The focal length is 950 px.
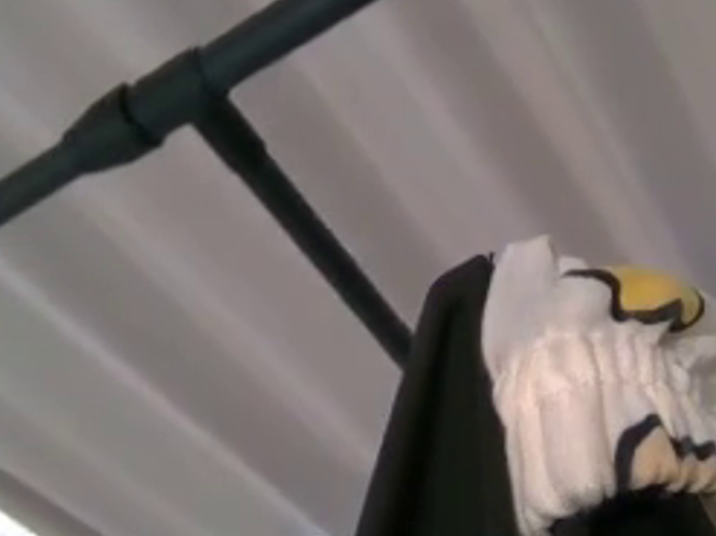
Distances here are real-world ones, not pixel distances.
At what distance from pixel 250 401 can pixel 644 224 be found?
2.091 feet

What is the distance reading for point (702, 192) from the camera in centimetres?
124.3

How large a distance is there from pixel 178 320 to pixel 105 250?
0.14 metres

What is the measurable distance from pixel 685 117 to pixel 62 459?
3.450ft

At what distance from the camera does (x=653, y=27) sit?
109.4 centimetres

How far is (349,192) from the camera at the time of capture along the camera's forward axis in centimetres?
121.9

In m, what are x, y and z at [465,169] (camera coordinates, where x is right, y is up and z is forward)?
(0.141, 0.123, 1.205)

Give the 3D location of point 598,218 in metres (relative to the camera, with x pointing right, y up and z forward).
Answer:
(0.329, 0.065, 1.264)

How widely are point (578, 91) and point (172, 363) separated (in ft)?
2.25

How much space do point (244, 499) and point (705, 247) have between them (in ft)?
2.77

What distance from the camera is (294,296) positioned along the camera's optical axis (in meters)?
1.32

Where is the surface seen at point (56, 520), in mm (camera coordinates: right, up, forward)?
(-497, -424, 1590)

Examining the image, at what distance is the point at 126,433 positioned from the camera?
146.6 cm

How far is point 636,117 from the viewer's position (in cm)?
116.5

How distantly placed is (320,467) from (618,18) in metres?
0.85

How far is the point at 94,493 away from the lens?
5.086ft

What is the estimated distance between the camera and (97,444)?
4.859 ft

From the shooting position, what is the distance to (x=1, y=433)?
1449 mm
